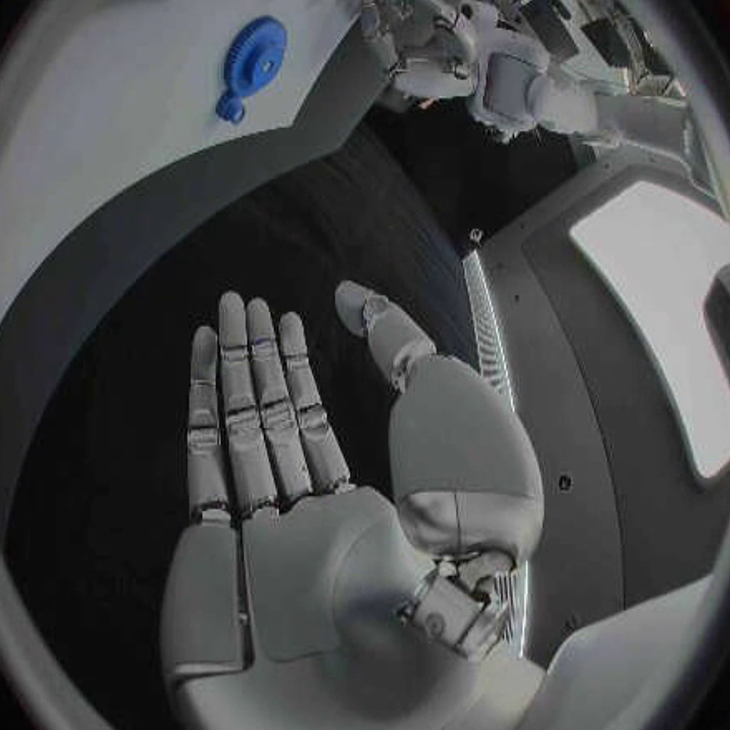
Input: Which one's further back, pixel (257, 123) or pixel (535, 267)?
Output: pixel (535, 267)
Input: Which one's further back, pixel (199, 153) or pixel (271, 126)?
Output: pixel (271, 126)
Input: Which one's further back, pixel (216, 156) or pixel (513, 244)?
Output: pixel (513, 244)
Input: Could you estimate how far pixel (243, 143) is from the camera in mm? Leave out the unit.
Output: 201
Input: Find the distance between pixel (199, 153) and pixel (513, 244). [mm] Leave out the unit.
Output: 2845
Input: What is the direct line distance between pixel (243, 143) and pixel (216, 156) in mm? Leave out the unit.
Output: 44
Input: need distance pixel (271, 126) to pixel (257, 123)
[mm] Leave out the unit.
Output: 39
